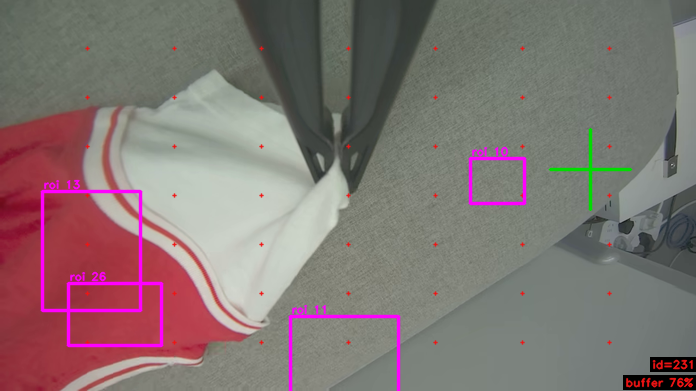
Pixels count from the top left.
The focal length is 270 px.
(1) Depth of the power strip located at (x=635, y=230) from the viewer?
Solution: 69.4 centimetres.
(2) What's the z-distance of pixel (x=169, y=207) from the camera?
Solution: 13.2 centimetres.
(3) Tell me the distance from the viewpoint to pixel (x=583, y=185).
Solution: 23.1 centimetres.
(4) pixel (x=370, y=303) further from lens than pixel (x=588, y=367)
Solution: No.
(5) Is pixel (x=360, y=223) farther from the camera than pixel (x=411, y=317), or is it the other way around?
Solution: Pixel (x=411, y=317).
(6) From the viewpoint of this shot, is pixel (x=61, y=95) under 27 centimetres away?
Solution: Yes.
